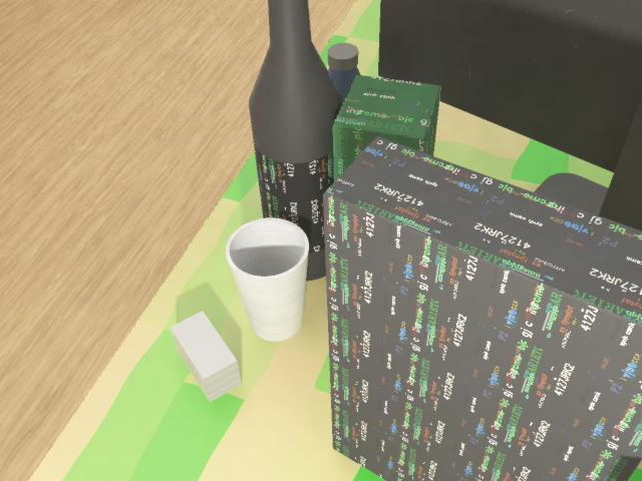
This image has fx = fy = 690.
Input: Which sits further from the lens, the block at (207,356) or the point at (588,166)?
(1) the point at (588,166)
(2) the block at (207,356)
Output: 1
Input: Give me the range from the camera to the cup at (268,258).
(1) 62 centimeters
(2) 20 centimeters
(3) 110 centimeters
(4) 35 centimeters
Output: 1
Input: Who is nearer to the camera, the point at (324,344) or the point at (139,310)?
(1) the point at (139,310)
(2) the point at (324,344)
Output: 2
Input: Which has the larger depth value, the point at (376,271) or the point at (413,451)?
(1) the point at (376,271)
(2) the point at (413,451)
Output: 2
Input: What is the depth value of the point at (278,214)?
(1) 101 centimeters
(2) 62 centimeters
(3) 164 centimeters
(4) 38 centimeters
Output: 2
